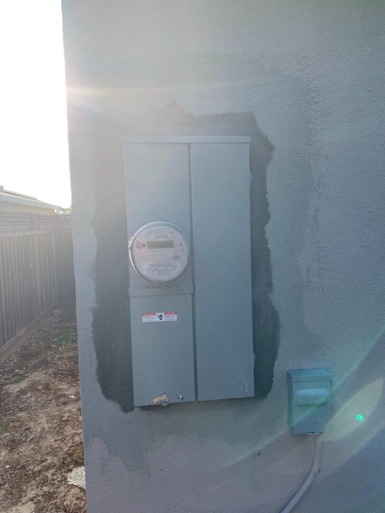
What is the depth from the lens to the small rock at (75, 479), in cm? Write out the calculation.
Opposite edges: (83, 465), (83, 490)
Physical size parallel to the image plane ≈ 20.6 cm
Size in the image = 490 - 465 = 25 px
Focal length ≈ 400 px
Distance from the camera = focal length × physical size / size in the image = 400 × 20.6 / 25 = 329.6 cm
